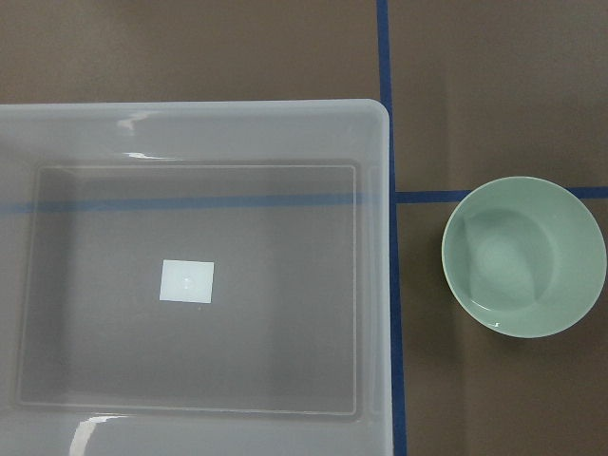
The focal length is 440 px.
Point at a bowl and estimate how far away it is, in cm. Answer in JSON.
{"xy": [523, 255], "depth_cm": 36.8}
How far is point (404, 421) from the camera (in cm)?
35.5
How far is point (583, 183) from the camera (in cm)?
37.3
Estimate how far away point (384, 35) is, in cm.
39.8
